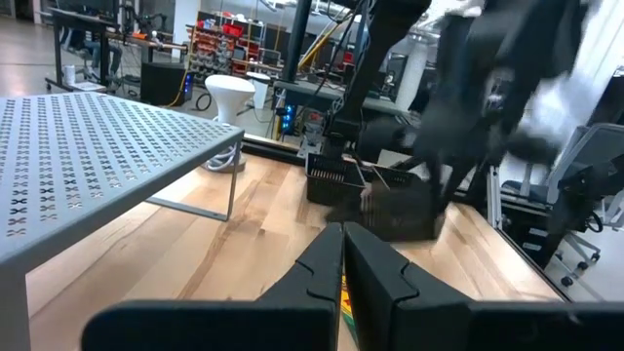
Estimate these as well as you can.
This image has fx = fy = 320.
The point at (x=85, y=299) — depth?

The camera is 28.4 cm from the point at (x=85, y=299).

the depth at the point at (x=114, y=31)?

That's 347.8 cm.

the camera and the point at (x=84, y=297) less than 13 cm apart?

No.

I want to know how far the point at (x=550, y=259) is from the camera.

Its depth is about 81.1 cm.

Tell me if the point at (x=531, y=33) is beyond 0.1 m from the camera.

Yes.

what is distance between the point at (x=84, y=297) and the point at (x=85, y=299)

~0.2 cm

